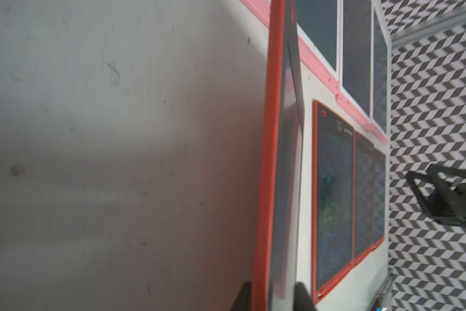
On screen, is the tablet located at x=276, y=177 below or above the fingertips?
Above.
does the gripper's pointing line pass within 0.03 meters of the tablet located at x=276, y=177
No.
